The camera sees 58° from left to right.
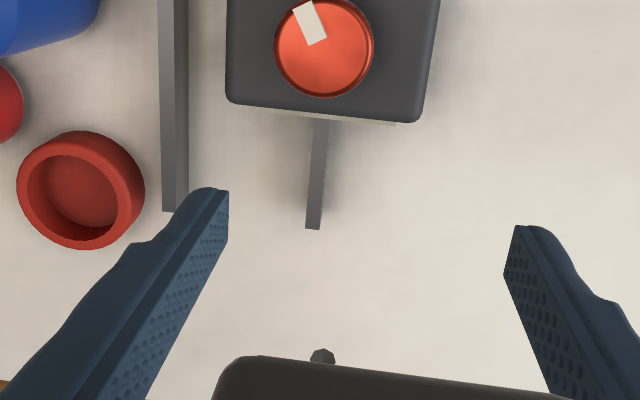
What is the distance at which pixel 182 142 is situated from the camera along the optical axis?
396 mm

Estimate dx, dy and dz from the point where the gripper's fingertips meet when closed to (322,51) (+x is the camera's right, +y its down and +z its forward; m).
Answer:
(-0.012, -0.085, 0.127)

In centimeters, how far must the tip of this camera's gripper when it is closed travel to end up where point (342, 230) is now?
26.1

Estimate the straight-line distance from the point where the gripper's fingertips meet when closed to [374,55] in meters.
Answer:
0.184

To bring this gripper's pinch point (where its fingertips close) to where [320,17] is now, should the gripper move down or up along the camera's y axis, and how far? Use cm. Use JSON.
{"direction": "up", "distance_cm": 10.1}

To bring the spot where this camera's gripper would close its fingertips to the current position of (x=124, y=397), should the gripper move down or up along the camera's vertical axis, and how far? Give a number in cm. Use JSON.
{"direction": "down", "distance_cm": 2.4}

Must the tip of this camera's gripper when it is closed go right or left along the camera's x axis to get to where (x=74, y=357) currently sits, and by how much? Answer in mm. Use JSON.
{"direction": "left", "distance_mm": 53}

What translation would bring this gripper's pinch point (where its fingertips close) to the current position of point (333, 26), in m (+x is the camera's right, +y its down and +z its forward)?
(-0.007, -0.096, 0.122)

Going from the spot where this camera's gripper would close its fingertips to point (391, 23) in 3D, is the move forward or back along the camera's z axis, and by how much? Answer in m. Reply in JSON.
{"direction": "forward", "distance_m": 0.151}

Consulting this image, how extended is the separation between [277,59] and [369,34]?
1.92 inches

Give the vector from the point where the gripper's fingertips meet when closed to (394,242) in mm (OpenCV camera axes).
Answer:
(42, 22, 261)

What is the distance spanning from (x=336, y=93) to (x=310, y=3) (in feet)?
0.155

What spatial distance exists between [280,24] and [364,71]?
4.9 centimetres

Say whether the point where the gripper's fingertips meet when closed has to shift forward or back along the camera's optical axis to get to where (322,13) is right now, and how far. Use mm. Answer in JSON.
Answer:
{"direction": "forward", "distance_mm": 120}

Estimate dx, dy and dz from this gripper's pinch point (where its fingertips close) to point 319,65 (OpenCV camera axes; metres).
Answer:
(-0.014, -0.079, 0.130)

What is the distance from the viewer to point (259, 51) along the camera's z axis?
1.088ft

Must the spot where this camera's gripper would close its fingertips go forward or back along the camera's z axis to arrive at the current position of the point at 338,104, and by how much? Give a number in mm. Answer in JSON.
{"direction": "forward", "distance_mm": 172}

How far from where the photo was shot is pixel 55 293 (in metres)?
0.475

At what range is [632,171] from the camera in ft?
1.285

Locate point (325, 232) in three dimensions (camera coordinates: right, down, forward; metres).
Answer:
(0.004, 0.024, 0.430)
